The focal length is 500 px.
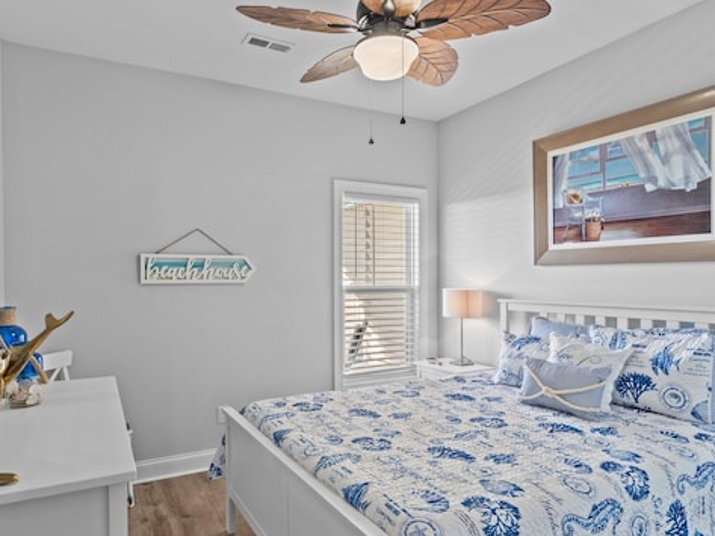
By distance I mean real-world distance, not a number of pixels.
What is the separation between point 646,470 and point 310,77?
2246mm

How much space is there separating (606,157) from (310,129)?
2.12 metres

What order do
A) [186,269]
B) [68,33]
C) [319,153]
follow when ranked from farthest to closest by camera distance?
[319,153] → [186,269] → [68,33]

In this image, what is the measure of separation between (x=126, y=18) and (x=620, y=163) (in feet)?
9.82

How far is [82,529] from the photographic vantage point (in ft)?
3.80

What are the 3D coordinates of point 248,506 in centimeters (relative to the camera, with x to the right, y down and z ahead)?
(-54, 118, 243)

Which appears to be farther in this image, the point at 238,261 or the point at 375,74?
the point at 238,261

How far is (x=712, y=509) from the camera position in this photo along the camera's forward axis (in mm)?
2010

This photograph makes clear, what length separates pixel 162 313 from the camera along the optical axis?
11.1 feet

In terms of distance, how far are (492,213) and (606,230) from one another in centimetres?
103

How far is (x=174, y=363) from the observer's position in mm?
3425

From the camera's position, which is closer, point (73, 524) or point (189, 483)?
point (73, 524)

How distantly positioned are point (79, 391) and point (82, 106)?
2.00 m

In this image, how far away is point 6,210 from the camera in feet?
9.65

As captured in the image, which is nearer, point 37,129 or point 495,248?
point 37,129

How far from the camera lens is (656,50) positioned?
3009 mm

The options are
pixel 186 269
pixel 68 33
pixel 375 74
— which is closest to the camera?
pixel 375 74

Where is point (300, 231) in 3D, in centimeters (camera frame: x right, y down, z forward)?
(-46, -29, 398)

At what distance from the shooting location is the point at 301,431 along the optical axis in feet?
7.30

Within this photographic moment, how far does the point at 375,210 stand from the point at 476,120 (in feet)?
3.66

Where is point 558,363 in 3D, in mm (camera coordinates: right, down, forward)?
(1045, 499, 2695)

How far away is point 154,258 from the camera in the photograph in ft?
10.9

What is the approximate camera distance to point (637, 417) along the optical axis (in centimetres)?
245
